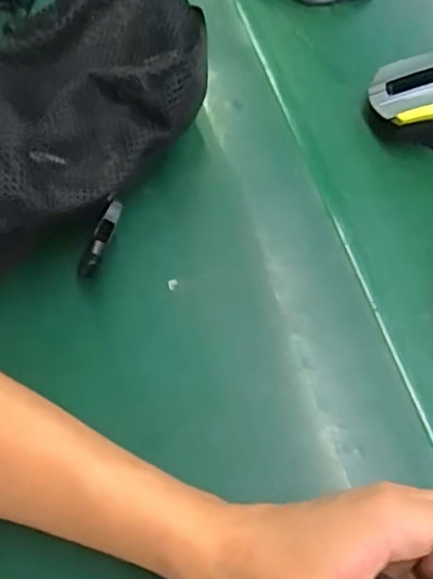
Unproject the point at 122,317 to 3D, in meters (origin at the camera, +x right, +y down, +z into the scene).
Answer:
(-0.055, 0.017, 0.358)

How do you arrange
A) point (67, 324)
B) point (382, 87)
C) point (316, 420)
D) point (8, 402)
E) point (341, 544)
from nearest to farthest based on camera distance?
point (341, 544) → point (8, 402) → point (316, 420) → point (67, 324) → point (382, 87)

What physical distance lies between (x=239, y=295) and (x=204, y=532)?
0.150 metres

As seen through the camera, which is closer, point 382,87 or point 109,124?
point 109,124

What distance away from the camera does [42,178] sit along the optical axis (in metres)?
0.330

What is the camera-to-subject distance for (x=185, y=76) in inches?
14.77

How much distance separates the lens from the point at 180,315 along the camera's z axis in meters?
0.356

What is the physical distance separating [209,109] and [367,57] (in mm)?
125

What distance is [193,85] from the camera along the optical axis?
0.389 m

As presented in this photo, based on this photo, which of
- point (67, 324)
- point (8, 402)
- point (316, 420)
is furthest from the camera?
point (67, 324)

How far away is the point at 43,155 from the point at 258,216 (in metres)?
0.130

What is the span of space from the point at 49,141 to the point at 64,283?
8.1 cm

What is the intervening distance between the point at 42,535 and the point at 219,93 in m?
0.306

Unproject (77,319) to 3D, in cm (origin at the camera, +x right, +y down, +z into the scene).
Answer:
(-8.2, 1.8, 35.9)

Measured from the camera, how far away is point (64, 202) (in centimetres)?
33.6

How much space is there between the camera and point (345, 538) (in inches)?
8.78

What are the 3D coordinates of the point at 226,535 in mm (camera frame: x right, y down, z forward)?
(4, 102, 242)

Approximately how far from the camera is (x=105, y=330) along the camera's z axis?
35.6cm

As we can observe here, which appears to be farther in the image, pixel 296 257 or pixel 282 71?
pixel 282 71

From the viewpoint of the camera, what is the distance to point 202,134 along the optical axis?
0.409 m

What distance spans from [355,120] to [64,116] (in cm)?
20.2

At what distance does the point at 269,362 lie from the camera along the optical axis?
341 mm
